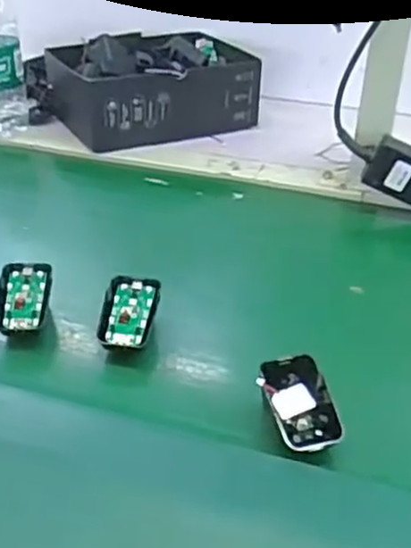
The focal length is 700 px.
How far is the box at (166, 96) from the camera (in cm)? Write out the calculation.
Opposite edges: (50, 102), (261, 72)
Real span ≈ 28.6 cm
Apparent span = √((261 − 50)² + (102 − 72)²) = 213 px
Distance from the camera = focal length × real span / apparent span = 700 × 28.6 / 213 = 94.0 cm
